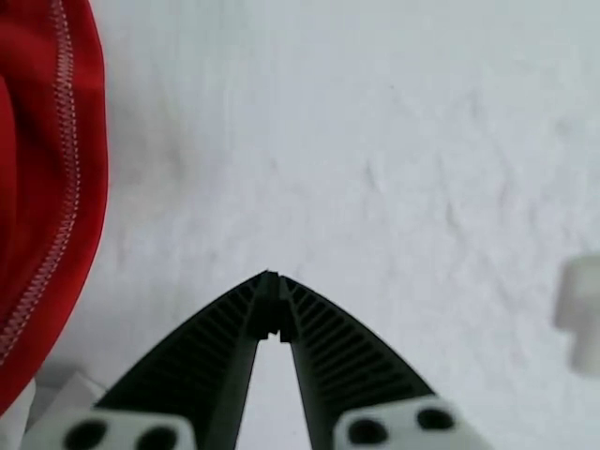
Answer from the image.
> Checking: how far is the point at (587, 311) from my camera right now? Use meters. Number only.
0.182
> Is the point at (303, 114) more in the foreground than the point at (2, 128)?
nope
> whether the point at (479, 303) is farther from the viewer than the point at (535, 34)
yep
